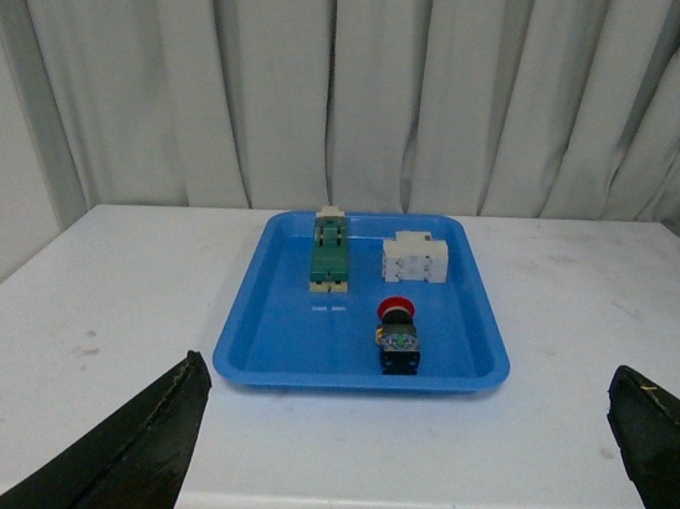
[request] distance camera the surface at (648, 312)
Use millimeters. A rough figure will do.
[reply] 546 millimetres.
[request] distance camera the surface at (459, 21)
Use millimeters. A rough figure will do.
[reply] 587 millimetres.
[request] distance camera the surface at (439, 129)
Use millimeters. A rough figure will do.
[reply] 667 millimetres.
[request] distance camera the surface at (90, 173)
Use millimeters. A rough figure will do.
[reply] 755 millimetres.
[request] distance camera the surface at (410, 435)
Use millimeters. A rough figure will do.
[reply] 405 millimetres.
[request] distance camera the surface at (60, 508)
Use millimeters. A rough figure will do.
[reply] 62 millimetres.
[request] What's the straight distance from the surface at (410, 435) over to the surface at (439, 129)? Use millimeters. A rough figure will do.
[reply] Just about 418 millimetres.
[request] how far away is the surface at (353, 207) from the surface at (648, 312)
Use millimeters. A rough figure will do.
[reply] It comes to 408 millimetres.
